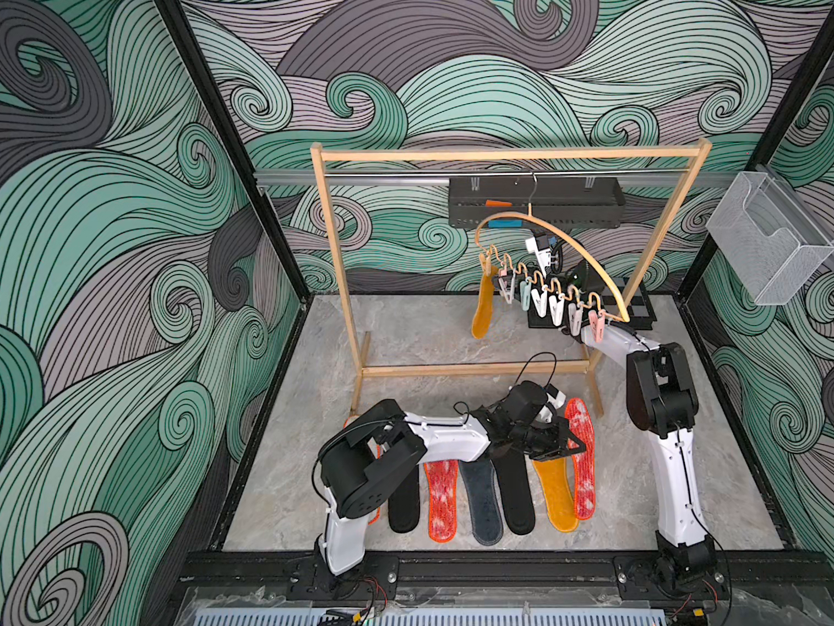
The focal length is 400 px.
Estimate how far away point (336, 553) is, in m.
0.59
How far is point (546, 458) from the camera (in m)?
0.78
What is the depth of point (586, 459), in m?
0.81
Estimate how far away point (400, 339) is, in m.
1.13
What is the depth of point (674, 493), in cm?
63.9
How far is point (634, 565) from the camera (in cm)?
76.1
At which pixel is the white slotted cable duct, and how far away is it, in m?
(636, 619), 0.713 m
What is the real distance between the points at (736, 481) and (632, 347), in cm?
47.6
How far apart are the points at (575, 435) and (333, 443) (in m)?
0.50
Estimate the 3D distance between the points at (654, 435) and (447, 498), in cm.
44.4
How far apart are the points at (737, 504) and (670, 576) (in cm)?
30.0
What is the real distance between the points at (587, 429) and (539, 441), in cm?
14.6
